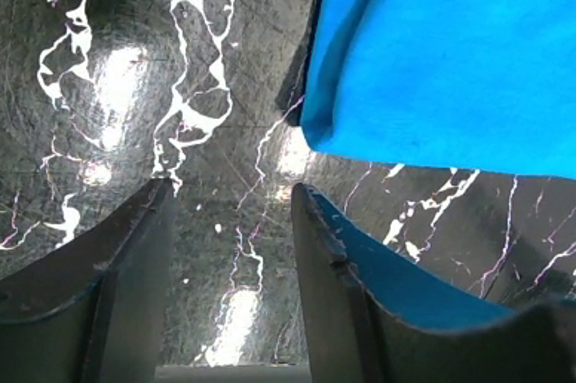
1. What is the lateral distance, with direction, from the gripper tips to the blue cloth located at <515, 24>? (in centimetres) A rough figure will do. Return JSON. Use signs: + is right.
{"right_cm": 11}
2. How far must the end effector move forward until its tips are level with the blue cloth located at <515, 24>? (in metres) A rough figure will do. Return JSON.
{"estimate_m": 0.10}
